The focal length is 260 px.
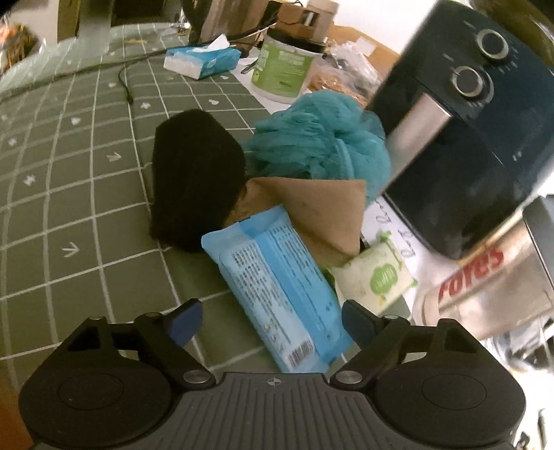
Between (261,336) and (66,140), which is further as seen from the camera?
(66,140)

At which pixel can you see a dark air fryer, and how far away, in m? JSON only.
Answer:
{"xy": [467, 138], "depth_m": 0.182}

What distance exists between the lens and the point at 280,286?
170 millimetres

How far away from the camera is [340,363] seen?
173mm

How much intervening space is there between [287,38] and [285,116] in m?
0.208

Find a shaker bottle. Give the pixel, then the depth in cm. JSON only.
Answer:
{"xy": [492, 277], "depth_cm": 14.0}

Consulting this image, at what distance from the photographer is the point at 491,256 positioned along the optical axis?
0.146 meters

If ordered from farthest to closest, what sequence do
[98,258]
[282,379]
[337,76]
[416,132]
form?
[337,76]
[416,132]
[98,258]
[282,379]

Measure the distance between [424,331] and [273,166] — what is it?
15.3 centimetres

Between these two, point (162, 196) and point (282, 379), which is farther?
point (162, 196)

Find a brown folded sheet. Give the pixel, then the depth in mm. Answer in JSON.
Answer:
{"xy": [322, 208], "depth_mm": 186}

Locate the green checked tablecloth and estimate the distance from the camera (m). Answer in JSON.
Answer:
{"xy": [69, 194], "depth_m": 0.173}

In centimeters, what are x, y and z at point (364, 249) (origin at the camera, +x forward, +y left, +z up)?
(23.0, -8.3, -0.9)

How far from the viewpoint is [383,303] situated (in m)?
0.193

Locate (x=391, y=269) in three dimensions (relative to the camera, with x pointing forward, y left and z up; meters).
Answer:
(0.211, -0.103, -0.026)

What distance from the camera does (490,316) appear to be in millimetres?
142

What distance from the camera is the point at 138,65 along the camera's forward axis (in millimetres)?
327

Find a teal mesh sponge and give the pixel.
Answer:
[319,135]

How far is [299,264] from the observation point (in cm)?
18.3

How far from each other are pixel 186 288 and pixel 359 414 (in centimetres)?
14.6

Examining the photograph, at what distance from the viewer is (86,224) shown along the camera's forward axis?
0.166 metres

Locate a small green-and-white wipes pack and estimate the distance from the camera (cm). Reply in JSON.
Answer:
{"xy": [374, 277], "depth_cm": 19.9}

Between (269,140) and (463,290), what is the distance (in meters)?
0.197
